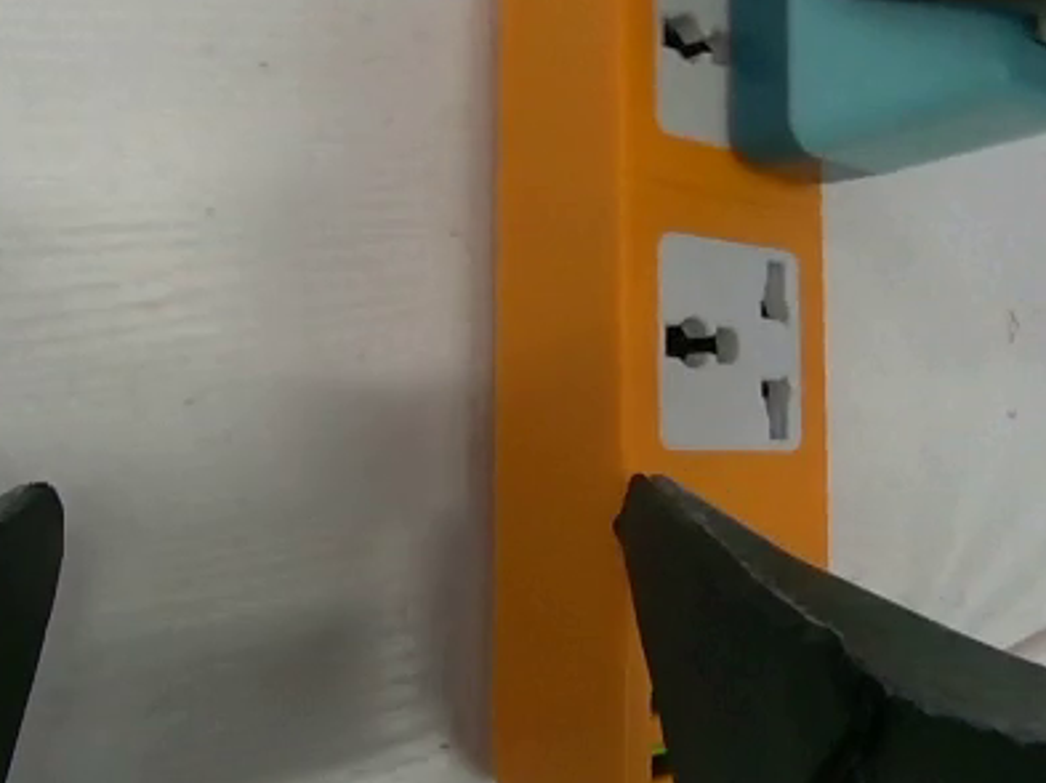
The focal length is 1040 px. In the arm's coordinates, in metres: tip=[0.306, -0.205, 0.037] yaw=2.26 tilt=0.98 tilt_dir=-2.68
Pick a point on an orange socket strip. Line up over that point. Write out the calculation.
Orange socket strip: at (594, 182)
Spot straight below the gripper: (297, 492)
Offset right in the picture ≈ 0.039 m
Offset up in the picture ≈ 0.048 m
Picture right, in the arm's axes = (cos(yaw), sin(yaw)) = (cos(2.26), sin(2.26)) = (-0.636, 0.772)
Picture up, in the arm's axes = (-sin(yaw), cos(yaw)) = (-0.772, -0.636)
Move = offset right × picture right + offset up × picture up = 0.039 × (-0.636, 0.772) + 0.048 × (-0.772, -0.636) = (-0.062, 0.000) m
Goal = tip + move = (0.306, -0.205) + (-0.062, 0.000) = (0.244, -0.205) m
Length of the move = √((-0.062)² + 0.000²) = 0.062 m
Lined up before the move (within 0.02 m)? 0.062 ≥ 0.02, so no
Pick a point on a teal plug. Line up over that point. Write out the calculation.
Teal plug: at (850, 83)
Spot straight below the gripper: (297, 492)
Offset right in the picture ≈ 0.066 m
Offset up in the picture ≈ 0.060 m
Picture right, in the arm's axes = (cos(yaw), sin(yaw)) = (cos(2.26), sin(2.26)) = (-0.636, 0.772)
Picture up, in the arm's axes = (-sin(yaw), cos(yaw)) = (-0.772, -0.636)
Move = offset right × picture right + offset up × picture up = 0.066 × (-0.636, 0.772) + 0.060 × (-0.772, -0.636) = (-0.088, 0.013) m
Goal = tip + move = (0.306, -0.205) + (-0.088, 0.013) = (0.218, -0.192) m
Length of the move = √((-0.088)² + 0.013²) = 0.089 m
Lined up before the move (within 0.02 m)? 0.089 ≥ 0.02, so no
